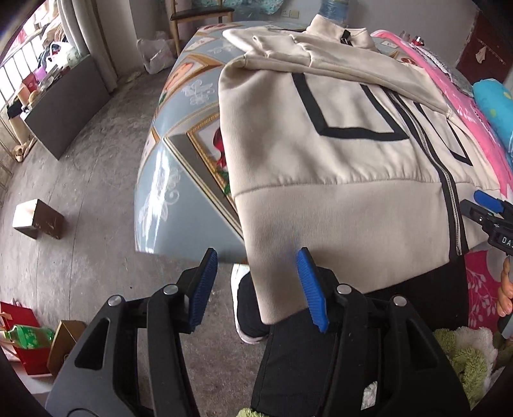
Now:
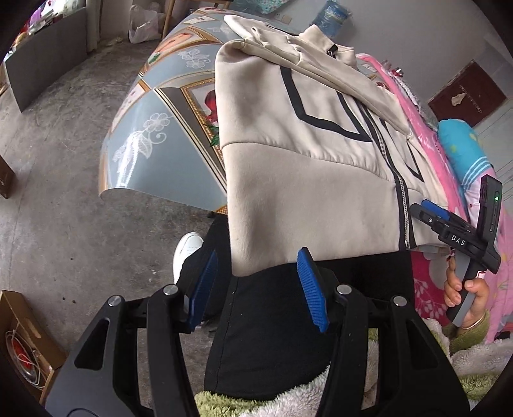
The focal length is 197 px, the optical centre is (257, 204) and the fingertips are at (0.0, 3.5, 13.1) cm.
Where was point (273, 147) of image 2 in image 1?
[288, 186]
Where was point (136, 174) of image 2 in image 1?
[159, 239]
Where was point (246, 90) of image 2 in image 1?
[253, 120]
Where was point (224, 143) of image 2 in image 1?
[235, 194]
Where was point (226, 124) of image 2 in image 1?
[234, 170]
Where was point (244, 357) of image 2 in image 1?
[282, 382]
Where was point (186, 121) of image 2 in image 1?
[196, 172]
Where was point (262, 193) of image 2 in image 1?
[281, 243]
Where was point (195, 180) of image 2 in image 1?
[214, 237]
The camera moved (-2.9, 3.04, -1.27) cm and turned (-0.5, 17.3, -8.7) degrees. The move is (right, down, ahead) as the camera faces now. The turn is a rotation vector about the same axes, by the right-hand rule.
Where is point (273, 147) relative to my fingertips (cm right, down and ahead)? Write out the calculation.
Match in image 1: (288, 186)
Lens distortion: small
Without the rotation = (288, 186) rotated by (0.5, -17.3, 8.7) degrees = (231, 185)
Parallax in x = 231 - 273 = -42 px
Pixels from centre = 231 - 257 = -26 px
Depth = (focal length * move right - pixels from centre * move ahead) / parallax = (197 * (-2.9) - (-26) * (-1.27)) / (-42) = (-571.3 - 33.02) / (-42) = -604.32 / (-42) = 14.4 cm
Right of the camera = (x - centre x) * depth / focal length = (273 - 257) * 14.4 / 197 = 1.2 cm
Down from the camera = (y - centre y) * depth / focal length = (147 - 204) * 14.4 / 197 = -4.2 cm
Offset = (right, down, depth) - fingertips = (1.2, -4.2, 14.4) - (0.0, 3.5, 13.1) = (1.2, -7.7, 1.3) cm
Between the fingers? no
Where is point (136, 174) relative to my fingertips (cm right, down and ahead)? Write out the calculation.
Match in image 1: (159, 239)
Lens distortion: large, but it mostly cancels out here
Without the rotation = (159, 239) rotated by (0.5, -17.3, 8.7) degrees = (63, 221)
Parallax in x = 63 - 136 = -73 px
Pixels from centre = 63 - 257 = -194 px
Depth = (focal length * move right - pixels from centre * move ahead) / parallax = (197 * (-2.9) - (-194) * (-1.27)) / (-73) = (-571.3 - 246.38) / (-73) = -817.68 / (-73) = 11.2 cm
Right of the camera: about -8.1 cm
Down from the camera: about -1.9 cm
Offset = (right, down, depth) - fingertips = (-8.1, -1.9, 11.2) - (0.0, 3.5, 13.1) = (-8.1, -5.4, -1.9) cm
Between the fingers? no
